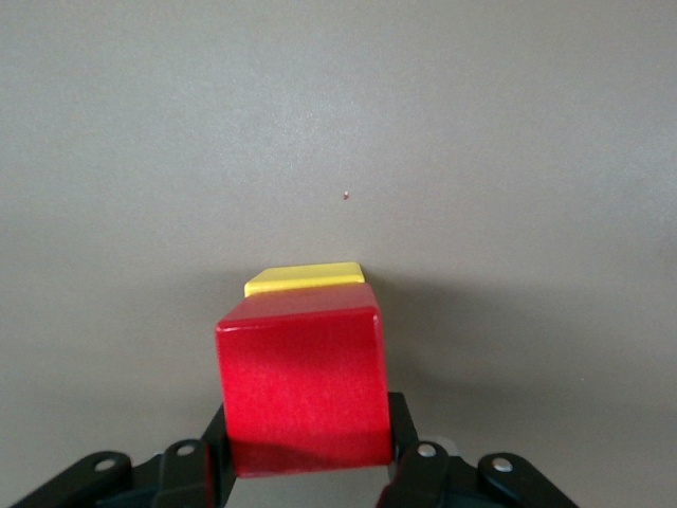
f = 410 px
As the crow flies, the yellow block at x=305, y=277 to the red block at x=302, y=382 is 2.4 in.
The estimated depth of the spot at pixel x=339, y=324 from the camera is 4.7 in.
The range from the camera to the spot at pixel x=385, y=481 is 9.0 in.
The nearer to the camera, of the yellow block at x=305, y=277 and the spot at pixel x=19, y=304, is the yellow block at x=305, y=277.
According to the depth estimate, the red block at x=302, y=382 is 4.7 in from the camera.
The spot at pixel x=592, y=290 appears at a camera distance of 8.5 in.
